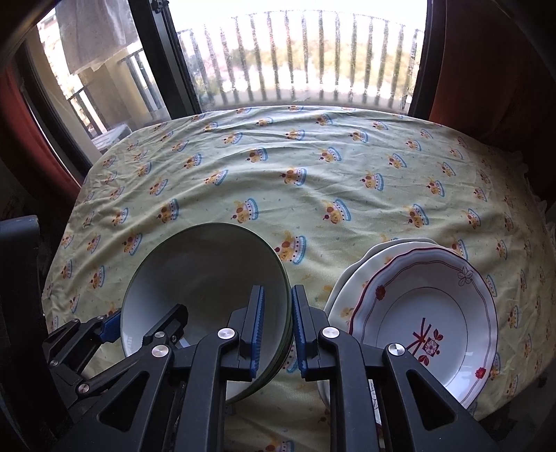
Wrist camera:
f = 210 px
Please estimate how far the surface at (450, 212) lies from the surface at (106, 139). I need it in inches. Estimated: 74.6 inches.
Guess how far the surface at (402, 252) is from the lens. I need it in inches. Somewhere near 7.0 inches.
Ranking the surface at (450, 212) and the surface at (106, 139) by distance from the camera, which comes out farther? The more distant is the surface at (106, 139).
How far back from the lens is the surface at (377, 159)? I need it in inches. Roughly 11.9 inches.
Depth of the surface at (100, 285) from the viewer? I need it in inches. The depth is 9.3 inches.
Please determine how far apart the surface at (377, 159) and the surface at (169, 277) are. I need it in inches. Straight line: 13.0 inches.
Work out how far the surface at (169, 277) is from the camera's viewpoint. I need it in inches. I'd estimate 5.2 inches.
